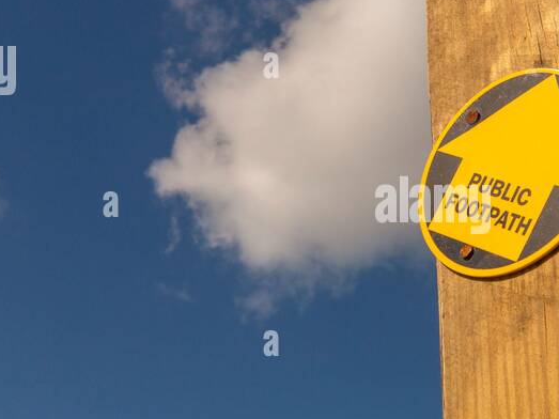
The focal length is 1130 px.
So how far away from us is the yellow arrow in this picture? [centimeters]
52.2 centimeters.
